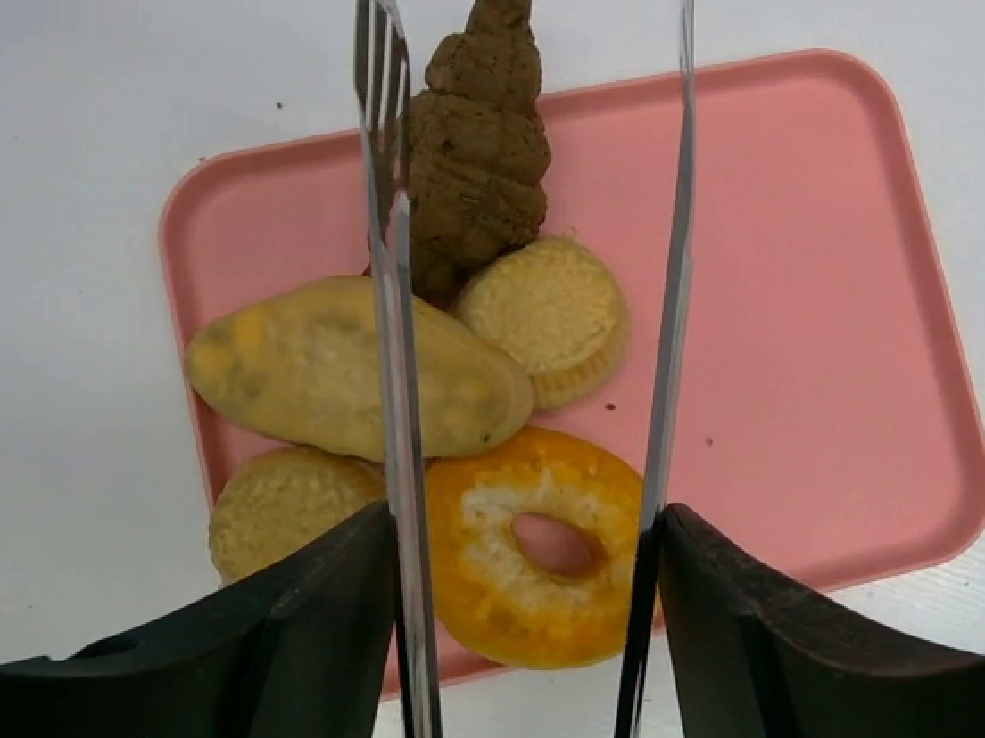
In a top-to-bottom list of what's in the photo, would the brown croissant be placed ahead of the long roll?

yes

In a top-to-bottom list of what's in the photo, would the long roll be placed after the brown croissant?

yes

